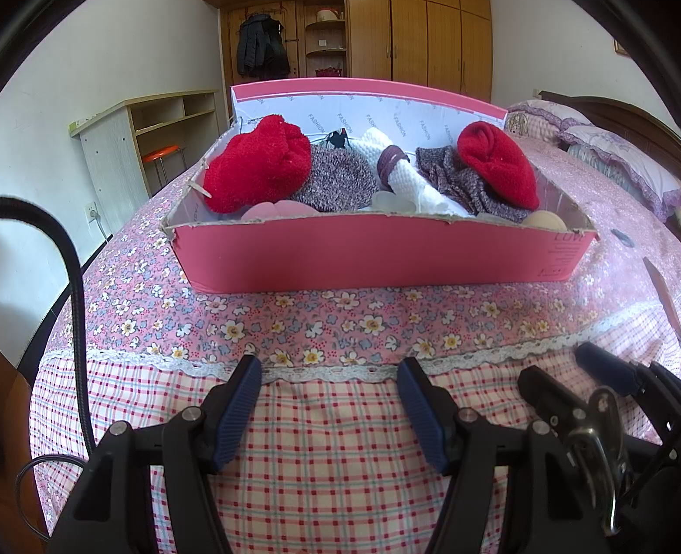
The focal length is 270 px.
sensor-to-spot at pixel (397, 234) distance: 113 millimetres
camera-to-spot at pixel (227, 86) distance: 2335 millimetres
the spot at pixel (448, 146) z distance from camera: 235 millimetres
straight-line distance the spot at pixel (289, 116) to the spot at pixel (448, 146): 158 millimetres
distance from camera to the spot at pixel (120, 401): 82 millimetres
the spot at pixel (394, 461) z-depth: 78 millimetres
